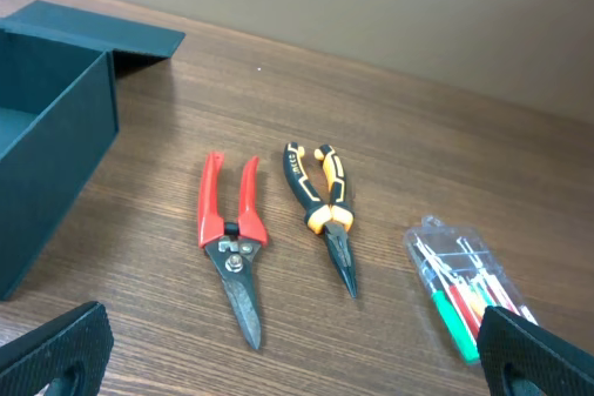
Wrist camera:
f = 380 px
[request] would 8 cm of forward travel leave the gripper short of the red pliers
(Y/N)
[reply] Y
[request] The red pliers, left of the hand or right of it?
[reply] left
